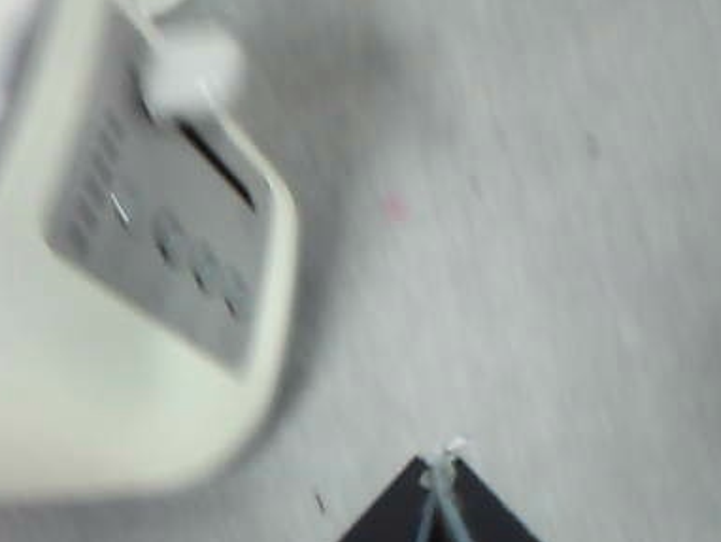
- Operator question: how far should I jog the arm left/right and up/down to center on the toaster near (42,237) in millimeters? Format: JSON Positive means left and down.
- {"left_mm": 104, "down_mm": -11}
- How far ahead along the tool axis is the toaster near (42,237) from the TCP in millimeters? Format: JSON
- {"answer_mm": 96}
